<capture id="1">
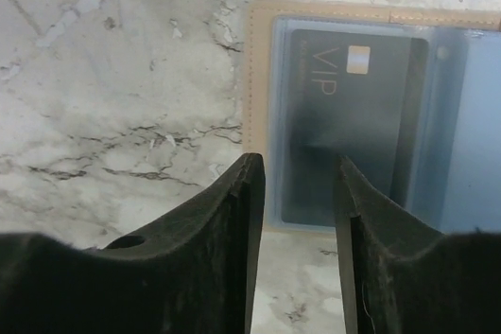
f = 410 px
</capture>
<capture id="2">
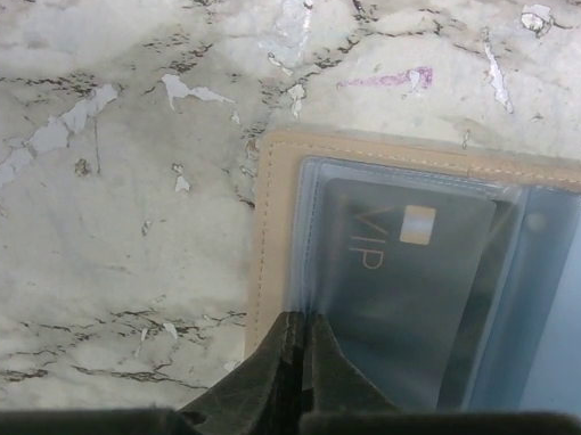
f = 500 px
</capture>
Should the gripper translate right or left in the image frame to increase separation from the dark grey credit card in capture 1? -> left
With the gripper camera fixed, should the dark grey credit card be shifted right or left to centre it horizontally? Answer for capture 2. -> left
